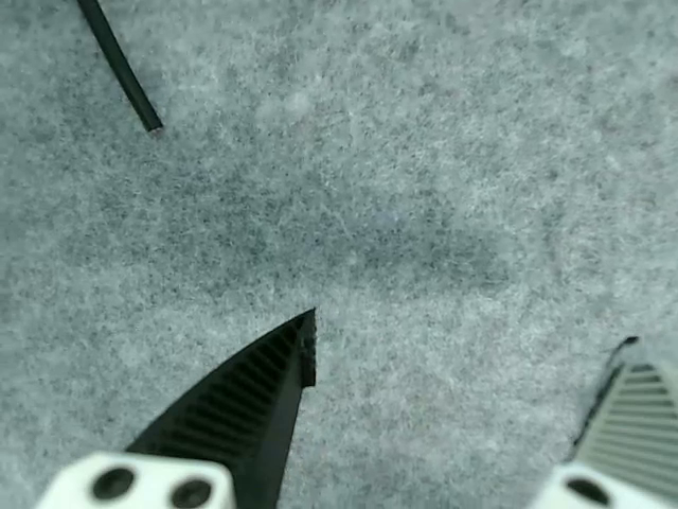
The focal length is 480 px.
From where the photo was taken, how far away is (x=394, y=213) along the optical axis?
0.14 m

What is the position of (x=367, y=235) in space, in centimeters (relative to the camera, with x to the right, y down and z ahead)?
(0.9, -0.6, 14.4)

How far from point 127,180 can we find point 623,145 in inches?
5.69

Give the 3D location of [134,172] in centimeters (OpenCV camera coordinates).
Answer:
(-6.4, -2.6, 15.1)

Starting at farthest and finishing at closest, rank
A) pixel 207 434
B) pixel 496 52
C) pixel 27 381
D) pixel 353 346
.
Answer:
1. pixel 27 381
2. pixel 353 346
3. pixel 496 52
4. pixel 207 434

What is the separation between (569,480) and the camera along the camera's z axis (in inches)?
2.79

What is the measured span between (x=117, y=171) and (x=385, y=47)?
0.09 metres

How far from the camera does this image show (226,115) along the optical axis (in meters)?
0.14

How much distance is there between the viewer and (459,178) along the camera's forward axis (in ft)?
0.45

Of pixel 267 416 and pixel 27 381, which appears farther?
pixel 27 381

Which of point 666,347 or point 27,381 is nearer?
point 666,347

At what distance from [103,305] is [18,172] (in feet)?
0.17

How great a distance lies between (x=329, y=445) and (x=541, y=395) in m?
0.07

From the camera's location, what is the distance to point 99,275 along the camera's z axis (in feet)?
0.53

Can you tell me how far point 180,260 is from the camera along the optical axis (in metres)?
0.15

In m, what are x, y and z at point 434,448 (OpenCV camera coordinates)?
(0.032, 0.063, 0.157)

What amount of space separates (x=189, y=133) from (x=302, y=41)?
0.142ft

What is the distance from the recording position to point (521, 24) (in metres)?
0.13

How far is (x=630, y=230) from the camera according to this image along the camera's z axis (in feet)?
0.44

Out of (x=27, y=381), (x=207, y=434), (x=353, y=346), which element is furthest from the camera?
(x=27, y=381)

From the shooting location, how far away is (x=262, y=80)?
13.8 cm

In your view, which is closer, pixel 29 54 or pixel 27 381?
pixel 29 54
